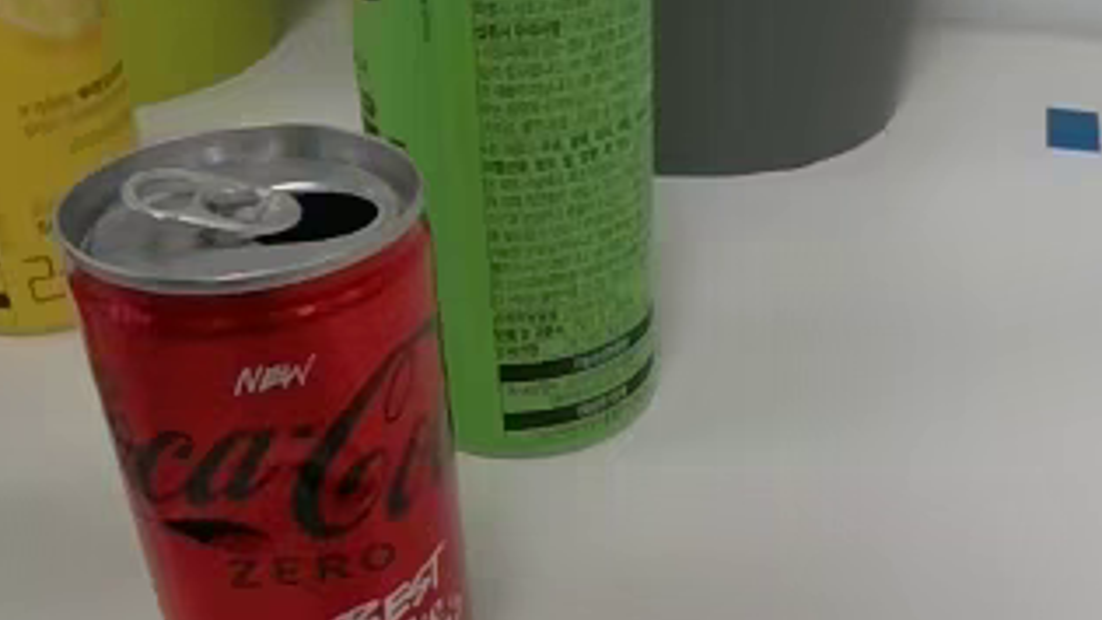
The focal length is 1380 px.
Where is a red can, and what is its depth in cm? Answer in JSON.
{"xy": [264, 362], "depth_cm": 18.9}
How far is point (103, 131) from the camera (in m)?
0.35
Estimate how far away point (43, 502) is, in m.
0.31
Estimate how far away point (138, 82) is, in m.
0.49
